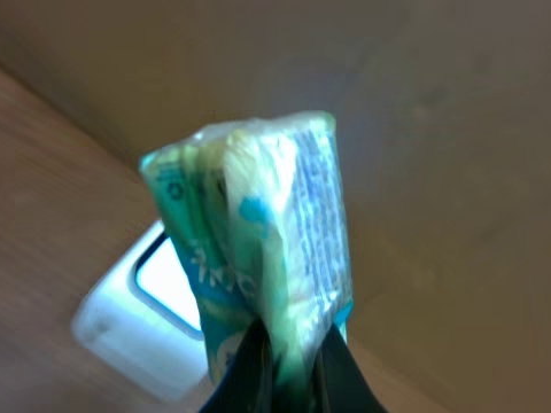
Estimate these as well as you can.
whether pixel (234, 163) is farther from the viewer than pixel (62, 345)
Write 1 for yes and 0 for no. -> 0
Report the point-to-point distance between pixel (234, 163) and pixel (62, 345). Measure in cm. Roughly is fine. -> ~26 centimetres
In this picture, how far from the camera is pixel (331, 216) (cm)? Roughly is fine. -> ~9 centimetres
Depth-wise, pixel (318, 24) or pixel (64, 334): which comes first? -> pixel (318, 24)
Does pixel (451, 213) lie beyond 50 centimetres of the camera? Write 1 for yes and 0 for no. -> 0
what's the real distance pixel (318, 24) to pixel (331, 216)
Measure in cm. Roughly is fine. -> ~18 centimetres
